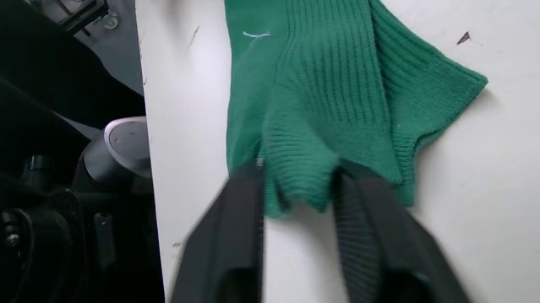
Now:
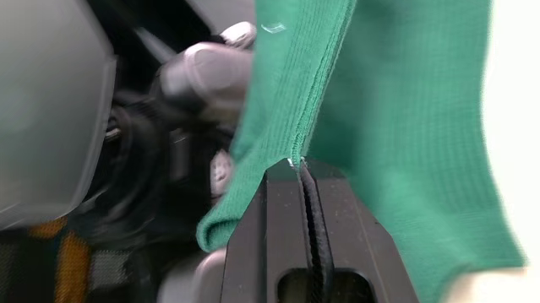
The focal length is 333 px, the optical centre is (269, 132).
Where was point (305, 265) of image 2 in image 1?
on the gripper
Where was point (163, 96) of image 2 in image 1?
[89, 180]
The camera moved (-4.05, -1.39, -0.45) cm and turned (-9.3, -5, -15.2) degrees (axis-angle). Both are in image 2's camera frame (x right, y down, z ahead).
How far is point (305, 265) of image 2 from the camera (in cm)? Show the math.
In image 1: it moves with the camera, so can't triangulate
Depth by eye: about 5.8 cm
